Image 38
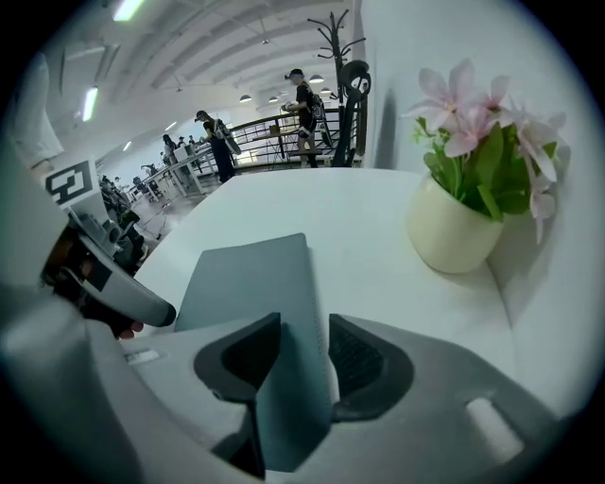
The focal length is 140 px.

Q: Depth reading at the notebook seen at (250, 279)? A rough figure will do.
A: 15 cm.
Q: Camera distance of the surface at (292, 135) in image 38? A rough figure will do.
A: 257 cm.
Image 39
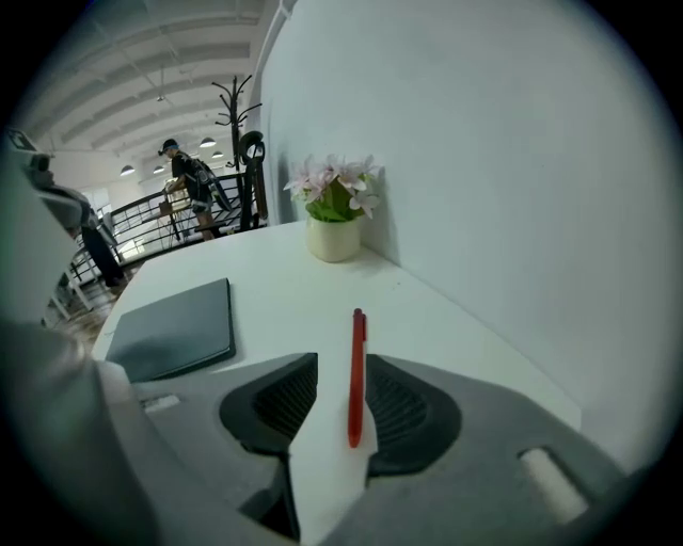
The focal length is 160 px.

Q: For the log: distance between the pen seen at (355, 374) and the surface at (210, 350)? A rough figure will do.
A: 16 cm.
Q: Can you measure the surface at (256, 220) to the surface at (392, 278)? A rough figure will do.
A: 96 cm.
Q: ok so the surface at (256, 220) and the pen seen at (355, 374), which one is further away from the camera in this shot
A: The surface at (256, 220).
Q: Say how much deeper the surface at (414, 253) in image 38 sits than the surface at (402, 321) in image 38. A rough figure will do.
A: 5 cm.
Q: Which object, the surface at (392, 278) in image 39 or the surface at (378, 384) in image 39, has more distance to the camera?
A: The surface at (392, 278) in image 39.
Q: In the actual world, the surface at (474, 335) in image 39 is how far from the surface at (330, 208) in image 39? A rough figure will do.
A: 30 cm.
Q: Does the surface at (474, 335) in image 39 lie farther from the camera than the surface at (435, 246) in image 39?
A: No.
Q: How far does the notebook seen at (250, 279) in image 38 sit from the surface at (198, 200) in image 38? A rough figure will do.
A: 330 cm.
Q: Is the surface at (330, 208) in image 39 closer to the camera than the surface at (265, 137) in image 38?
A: Yes.
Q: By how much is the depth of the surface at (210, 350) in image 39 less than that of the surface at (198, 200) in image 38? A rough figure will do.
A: 239 cm.
